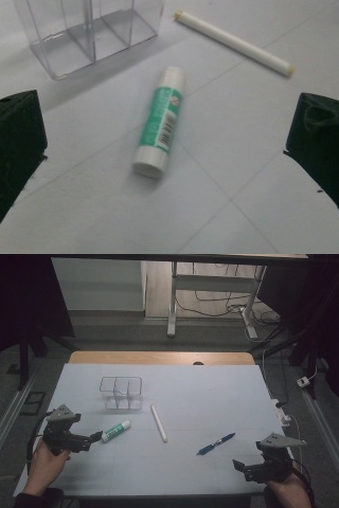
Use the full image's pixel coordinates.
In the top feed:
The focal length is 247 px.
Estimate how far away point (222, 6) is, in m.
0.318
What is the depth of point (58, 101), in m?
0.215
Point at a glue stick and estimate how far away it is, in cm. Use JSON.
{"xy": [160, 120], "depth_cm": 18.9}
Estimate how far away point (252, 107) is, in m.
0.238
